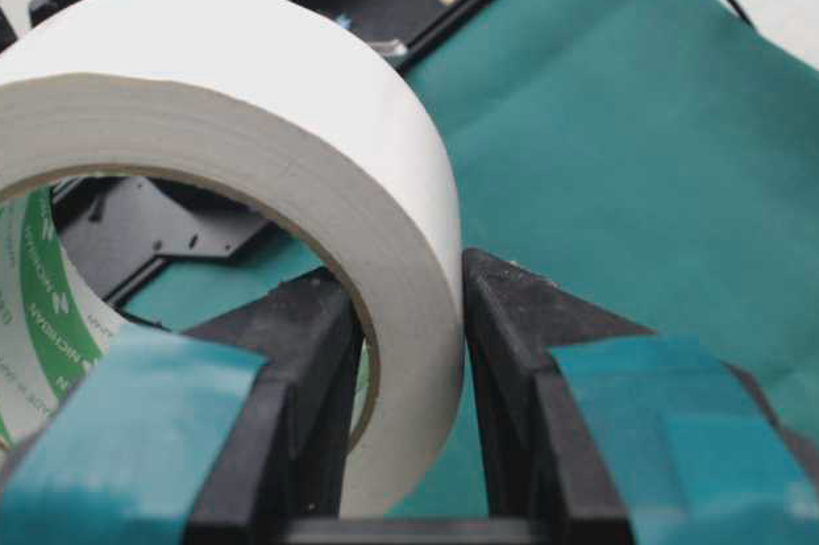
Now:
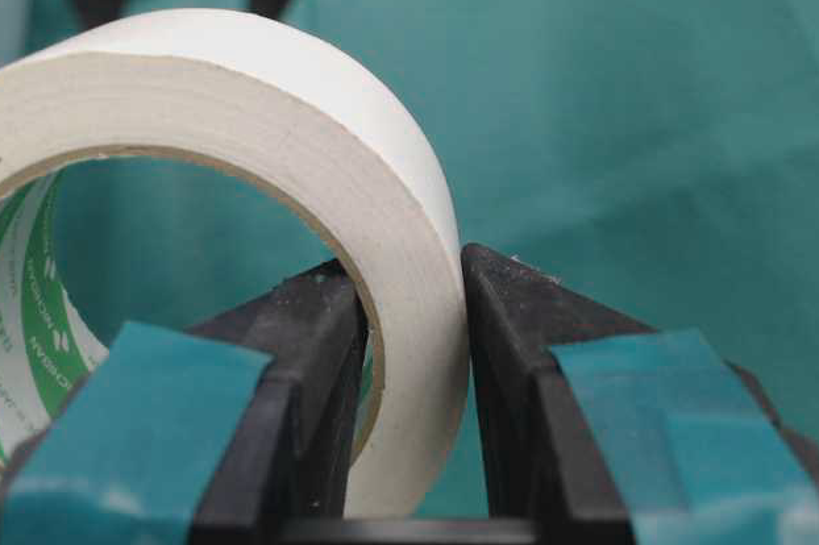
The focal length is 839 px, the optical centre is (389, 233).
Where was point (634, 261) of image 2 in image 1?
out of view
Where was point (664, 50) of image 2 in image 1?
hidden
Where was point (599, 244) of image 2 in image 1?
out of view
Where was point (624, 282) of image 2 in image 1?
out of view
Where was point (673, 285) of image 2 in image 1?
out of view
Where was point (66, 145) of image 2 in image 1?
moved
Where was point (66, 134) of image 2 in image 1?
moved
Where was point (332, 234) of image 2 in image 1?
moved
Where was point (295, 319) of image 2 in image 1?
on the gripper
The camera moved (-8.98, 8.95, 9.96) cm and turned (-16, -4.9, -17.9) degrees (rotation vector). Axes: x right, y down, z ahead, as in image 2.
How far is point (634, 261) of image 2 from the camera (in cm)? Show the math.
In image 1: out of view, so can't triangulate
Depth by eye: about 38.1 cm
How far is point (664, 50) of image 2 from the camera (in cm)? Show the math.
In image 1: hidden, so can't triangulate
Depth by eye: about 42.3 cm
